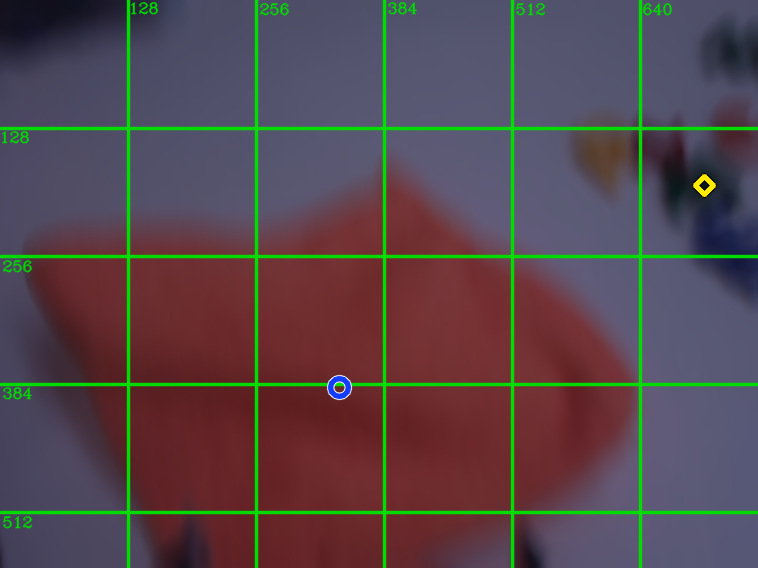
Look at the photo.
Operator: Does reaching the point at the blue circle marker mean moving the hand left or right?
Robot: Left.
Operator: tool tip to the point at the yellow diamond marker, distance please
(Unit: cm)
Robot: 24.1 centimetres.
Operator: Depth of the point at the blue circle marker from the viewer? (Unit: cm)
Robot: 20.1 centimetres.
